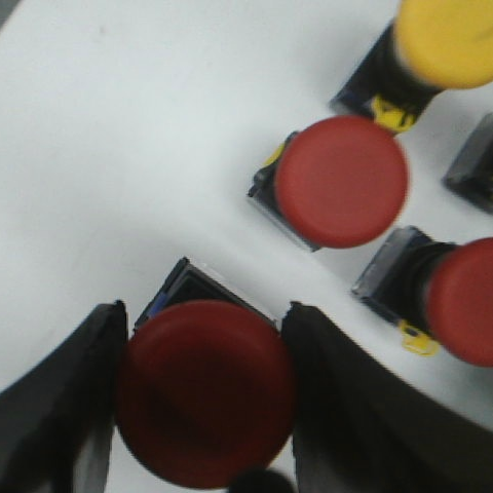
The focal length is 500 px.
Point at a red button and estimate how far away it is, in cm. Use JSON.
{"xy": [342, 169], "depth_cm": 14.4}
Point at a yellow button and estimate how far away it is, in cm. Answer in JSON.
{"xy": [456, 43], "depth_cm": 14.4}
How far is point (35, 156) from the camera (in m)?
0.22
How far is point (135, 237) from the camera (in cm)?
21.9
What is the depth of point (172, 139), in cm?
21.9
